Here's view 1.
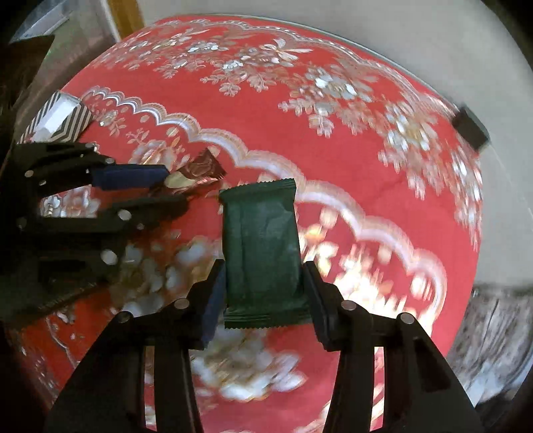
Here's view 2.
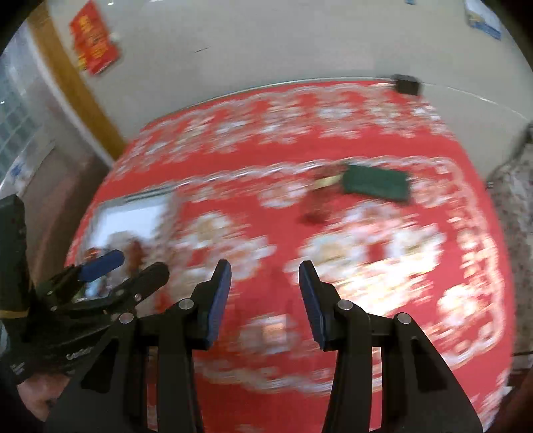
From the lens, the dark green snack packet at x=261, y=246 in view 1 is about 12 centimeters away.
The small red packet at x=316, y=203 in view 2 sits 23 centimeters from the camera.
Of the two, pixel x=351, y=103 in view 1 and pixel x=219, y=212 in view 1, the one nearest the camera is pixel x=219, y=212 in view 1.
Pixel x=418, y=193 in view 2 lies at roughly 21 centimeters from the camera.
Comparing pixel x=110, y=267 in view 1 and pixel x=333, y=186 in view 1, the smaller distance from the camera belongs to pixel x=110, y=267 in view 1.
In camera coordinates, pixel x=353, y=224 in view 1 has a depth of 14 centimeters.
